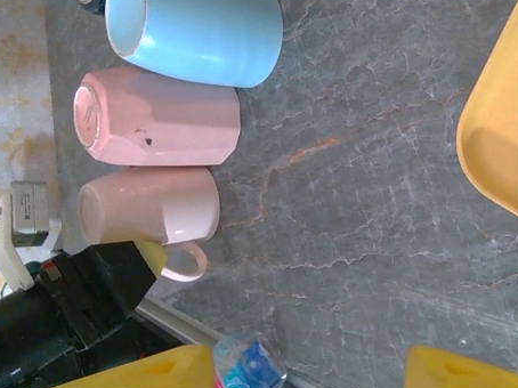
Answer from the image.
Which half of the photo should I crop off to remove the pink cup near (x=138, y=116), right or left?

Left

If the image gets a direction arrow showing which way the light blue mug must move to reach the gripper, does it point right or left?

Right

